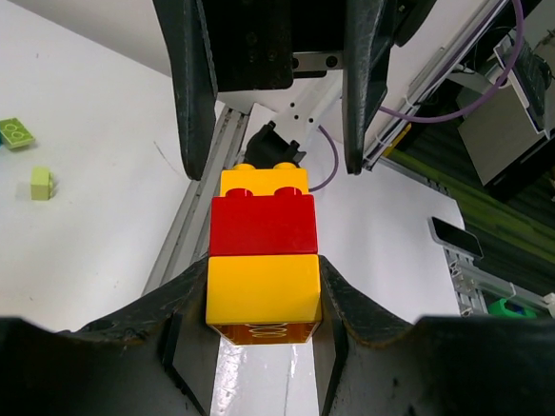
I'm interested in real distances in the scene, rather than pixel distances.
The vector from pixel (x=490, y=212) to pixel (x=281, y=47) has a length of 384 cm.
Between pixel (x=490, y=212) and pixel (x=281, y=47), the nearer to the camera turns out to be pixel (x=281, y=47).
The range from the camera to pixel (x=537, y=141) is 324 cm.
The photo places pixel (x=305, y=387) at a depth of 50 cm.
